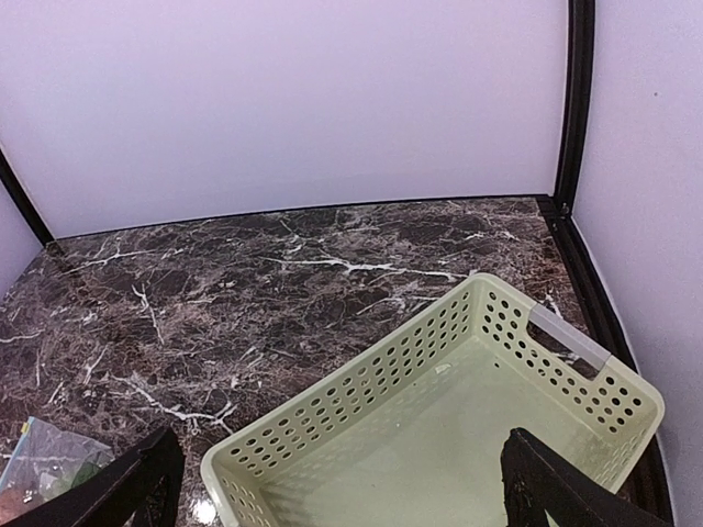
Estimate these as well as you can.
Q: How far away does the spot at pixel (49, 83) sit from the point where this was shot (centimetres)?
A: 52.2 cm
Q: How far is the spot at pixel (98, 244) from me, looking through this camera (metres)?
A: 0.693 m
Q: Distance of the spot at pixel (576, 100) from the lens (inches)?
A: 16.9 in
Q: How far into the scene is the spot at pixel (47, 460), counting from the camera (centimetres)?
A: 32.6 cm
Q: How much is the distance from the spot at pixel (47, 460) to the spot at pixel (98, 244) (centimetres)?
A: 49.2 cm
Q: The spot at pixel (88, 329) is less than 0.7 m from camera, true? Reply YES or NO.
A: YES
